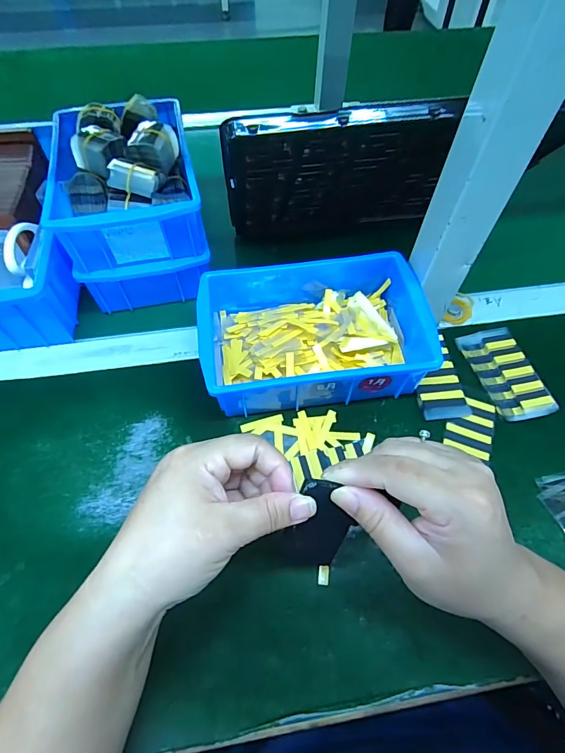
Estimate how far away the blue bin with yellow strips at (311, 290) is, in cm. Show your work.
Endpoints: (197, 350), (436, 324)
True size ≈ 23.2 cm
Size in pixels = sqrt((436 - 197)^2 + (350 - 324)^2) = 240 px
Focal length ≈ 400 px
Distance from the camera = focal length * true size / size in pixels = 400 * 23.2 / 240 = 38.7 cm
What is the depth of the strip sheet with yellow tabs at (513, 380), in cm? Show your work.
Endpoints: (479, 331), (533, 419)
True size ≈ 10.0 cm
Size in pixels = sqrt((533 - 479)^2 + (419 - 331)^2) = 103 px
Distance from the camera = focal length * true size / size in pixels = 400 * 10.0 / 103 = 38.8 cm
